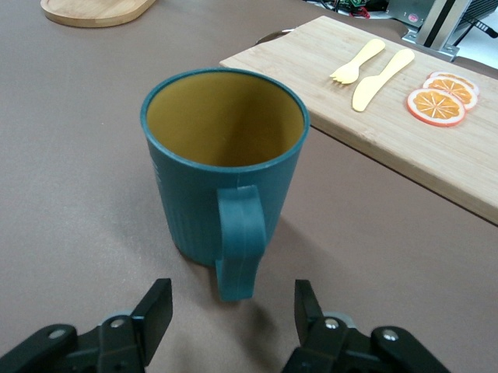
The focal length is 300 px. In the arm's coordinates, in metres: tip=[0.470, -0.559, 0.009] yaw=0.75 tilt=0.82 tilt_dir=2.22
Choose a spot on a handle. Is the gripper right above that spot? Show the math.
Handle: pixel (239, 203)
Going straight down, the gripper lands at: (232, 303)
Error right in the picture ≈ -0.001 m
Error up in the picture ≈ 0.016 m
Picture right, in the arm's axes = (cos(yaw), sin(yaw)) = (cos(0.75), sin(0.75)) = (0.732, 0.682)
Picture up, in the arm's axes = (-sin(yaw), cos(yaw)) = (-0.682, 0.732)
Move = error right · picture right + error up · picture up = -0.001 · (0.732, 0.682) + 0.016 · (-0.682, 0.732) = (-0.012, 0.011) m
Target = tip + move = (0.470, -0.559) + (-0.012, 0.011) = (0.458, -0.548) m
Length of the move = √((-0.012)² + 0.011²) = 0.016 m
Lined up (within 0.02 m)? 0.016 < 0.02, so yes
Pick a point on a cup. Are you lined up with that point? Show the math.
Cup: pixel (226, 130)
Going straight down, the gripper lands at: (232, 303)
Error right in the picture ≈ -0.009 m
Error up in the picture ≈ 0.102 m
Picture right, in the arm's axes = (cos(yaw), sin(yaw)) = (cos(0.75), sin(0.75)) = (0.732, 0.682)
Picture up, in the arm's axes = (-sin(yaw), cos(yaw)) = (-0.682, 0.732)
Move = error right · picture right + error up · picture up = -0.009 · (0.732, 0.682) + 0.102 · (-0.682, 0.732) = (-0.076, 0.069) m
Target = tip + move = (0.470, -0.559) + (-0.076, 0.069) = (0.394, -0.490) m
Length of the move = √((-0.076)² + 0.069²) = 0.103 m
Lined up (within 0.02 m)? 0.103 ≥ 0.02, so no
